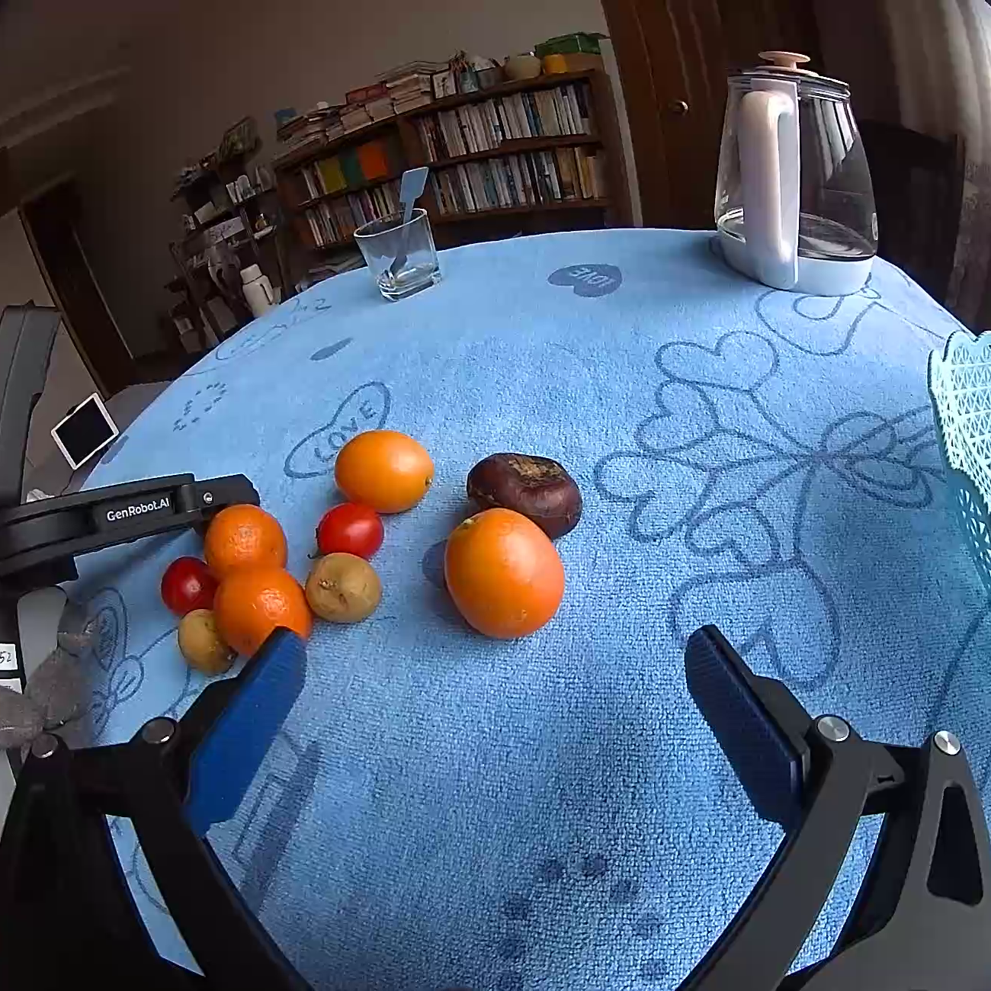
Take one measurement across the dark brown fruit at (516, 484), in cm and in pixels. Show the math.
True size ≈ 4.4 cm
Edges: (473, 467), (582, 511)
Size in pixels = √((582 − 473)² + (511 − 467)²) = 118 px
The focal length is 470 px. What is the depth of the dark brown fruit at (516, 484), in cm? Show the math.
Distance from the camera = focal length × true size ÷ size in pixels = 470 × 4.4 ÷ 118 = 17.5 cm
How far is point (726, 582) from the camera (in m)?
0.148
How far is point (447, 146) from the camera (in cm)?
154.1
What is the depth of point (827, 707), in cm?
10.6
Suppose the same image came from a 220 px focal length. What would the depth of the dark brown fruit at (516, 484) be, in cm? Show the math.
Distance from the camera = focal length × true size ÷ size in pixels = 220 × 4.4 ÷ 118 = 8.2 cm
